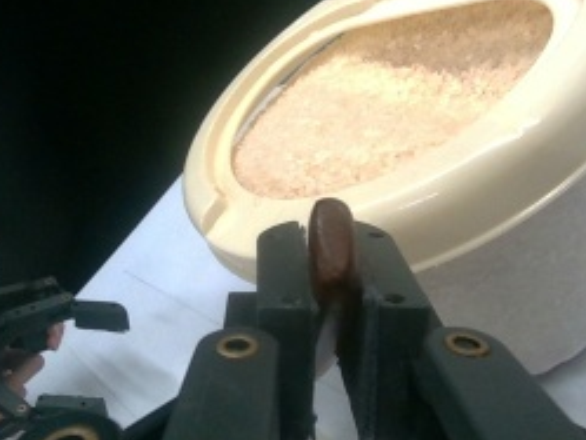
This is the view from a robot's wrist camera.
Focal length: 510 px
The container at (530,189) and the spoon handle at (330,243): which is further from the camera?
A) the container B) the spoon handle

A

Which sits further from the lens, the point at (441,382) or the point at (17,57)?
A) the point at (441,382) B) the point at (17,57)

B

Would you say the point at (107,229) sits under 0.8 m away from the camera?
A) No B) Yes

A

